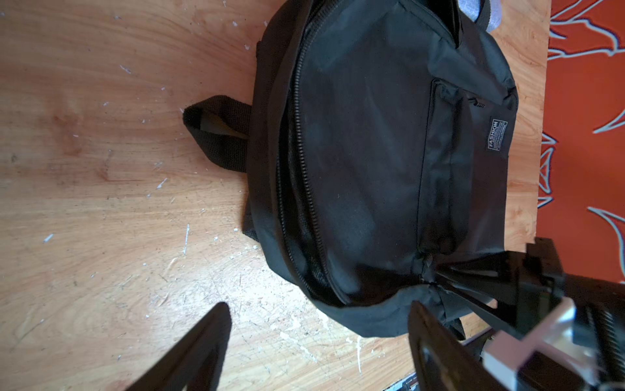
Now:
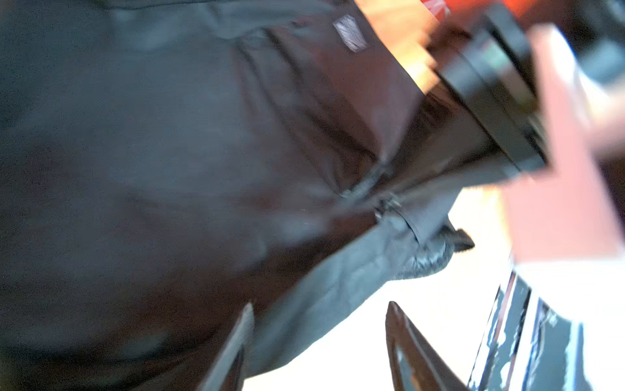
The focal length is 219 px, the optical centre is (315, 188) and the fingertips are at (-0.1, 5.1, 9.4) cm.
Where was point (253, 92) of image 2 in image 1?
[420, 131]
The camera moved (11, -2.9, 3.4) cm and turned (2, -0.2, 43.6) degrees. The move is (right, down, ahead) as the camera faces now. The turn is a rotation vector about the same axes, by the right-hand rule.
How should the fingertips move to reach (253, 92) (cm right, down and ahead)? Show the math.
Same point in image 1: (420, 131)
Lens distortion: small
With the camera's turn undone = (420, 131) rotated by (-2, 0.2, -43.6) degrees = (355, 82)
Parallax in x = 355 − 253 = 102 px
Pixels from centre = 355 − 315 = 40 px
Depth = (focal length × move right − pixels from centre × move ahead) / parallax = (219 × 11 − 40 × 3.4) / 102 = (2409 − 136) / 102 = 2273 / 102 = 22.3 cm
Right of the camera ≈ -6.4 cm
Down from the camera ≈ -9.1 cm
From the fingertips = (right, down, depth) − fingertips = (-6.4, -9.1, 22.3) − (-0.1, 5.1, 9.4) = (-6.3, -14.2, 12.9) cm
Between the fingers? no
